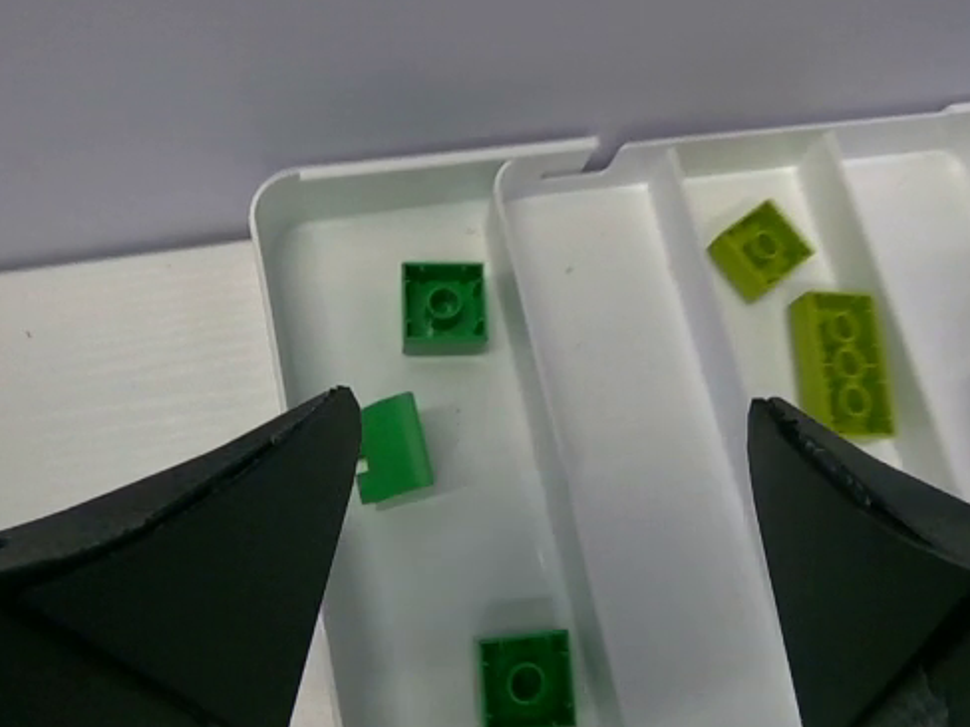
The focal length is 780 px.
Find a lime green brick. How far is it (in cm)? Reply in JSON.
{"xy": [758, 251], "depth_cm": 33.9}
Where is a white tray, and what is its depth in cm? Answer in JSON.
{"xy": [587, 509], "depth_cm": 30.6}
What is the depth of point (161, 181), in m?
0.265
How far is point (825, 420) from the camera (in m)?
0.319
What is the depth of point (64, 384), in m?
0.278
